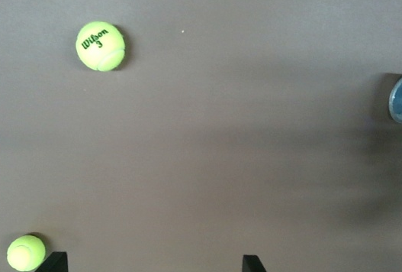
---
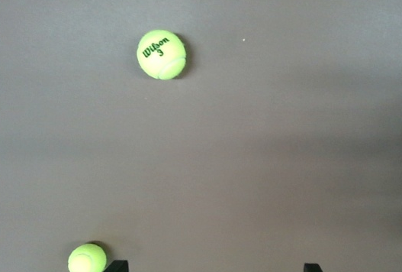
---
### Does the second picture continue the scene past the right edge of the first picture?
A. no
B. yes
A.

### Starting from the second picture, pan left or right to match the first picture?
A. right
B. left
A.

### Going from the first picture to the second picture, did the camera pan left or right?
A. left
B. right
A.

